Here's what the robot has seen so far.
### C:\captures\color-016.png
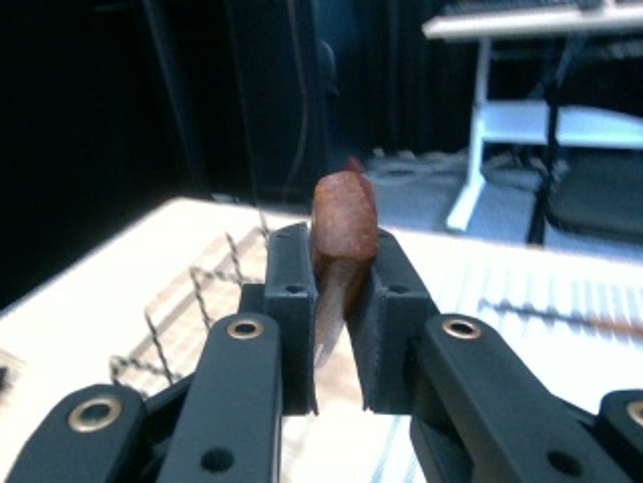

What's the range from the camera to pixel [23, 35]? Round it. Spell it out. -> One hundred eight centimetres.
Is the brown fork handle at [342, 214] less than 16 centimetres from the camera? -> Yes.
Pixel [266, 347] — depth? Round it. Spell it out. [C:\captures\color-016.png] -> Seven centimetres.
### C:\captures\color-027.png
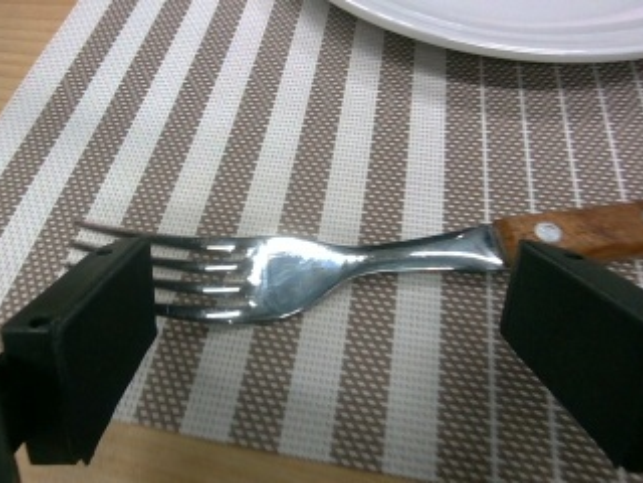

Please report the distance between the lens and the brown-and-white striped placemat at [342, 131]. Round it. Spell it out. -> Fourteen centimetres.
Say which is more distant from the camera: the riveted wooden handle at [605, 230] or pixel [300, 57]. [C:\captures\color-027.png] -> Pixel [300, 57].
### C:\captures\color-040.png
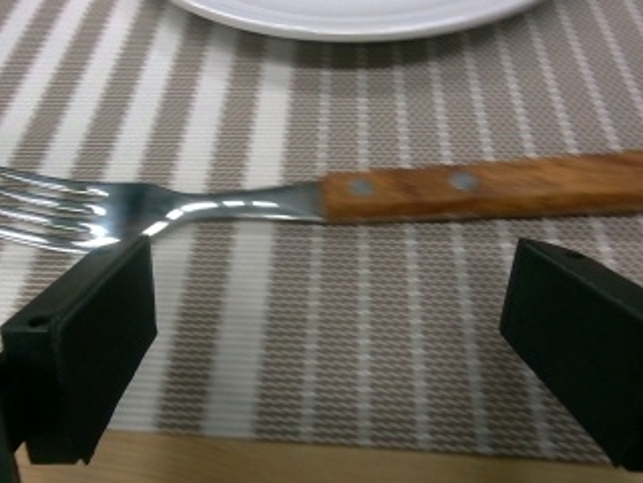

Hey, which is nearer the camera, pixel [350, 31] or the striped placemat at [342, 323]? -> The striped placemat at [342, 323].
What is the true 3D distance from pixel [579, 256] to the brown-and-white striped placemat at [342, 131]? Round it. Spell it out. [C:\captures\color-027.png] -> Eight centimetres.
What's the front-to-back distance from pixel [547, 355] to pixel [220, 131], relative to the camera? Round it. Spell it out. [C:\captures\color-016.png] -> One hundred twenty-eight centimetres.
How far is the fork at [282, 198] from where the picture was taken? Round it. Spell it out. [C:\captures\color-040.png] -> Twelve centimetres.
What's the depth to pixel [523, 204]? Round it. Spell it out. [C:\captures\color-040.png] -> Twelve centimetres.
